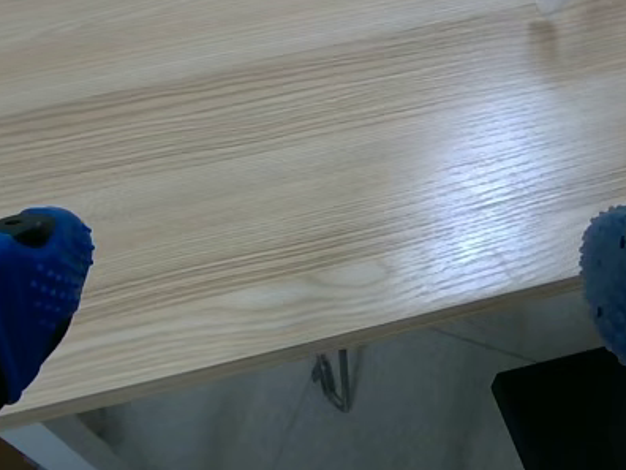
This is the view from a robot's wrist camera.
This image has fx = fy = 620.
Need the farther of the spot at x=190, y=317 and the spot at x=617, y=336 from the camera. Answer in a sentence.
Answer: Given the spot at x=190, y=317 and the spot at x=617, y=336, the farther one from the lens is the spot at x=190, y=317.
How far is the spot at x=441, y=404 from me, looking through this camera, in millimeters? No need to be exact. Answer in a sentence.
Answer: The camera is separated from the spot at x=441, y=404 by 1094 millimetres.
Between the spot at x=470, y=174 and the spot at x=440, y=390, which is nearer the lens? Answer in a sentence.
Answer: Measured from the camera, the closer of the spot at x=440, y=390 and the spot at x=470, y=174 is the spot at x=470, y=174.
Which of these is closer to the viewer: the spot at x=29, y=404 or the spot at x=209, y=399? Answer in a sentence.
Answer: In the depth comparison of the spot at x=29, y=404 and the spot at x=209, y=399, the closer one is the spot at x=29, y=404.
what's the real distance the spot at x=190, y=317 to the spot at x=617, y=336
Give it in millimeters. No need to be exact. Answer in a sentence.
Answer: The distance from the spot at x=190, y=317 to the spot at x=617, y=336 is 230 millimetres.
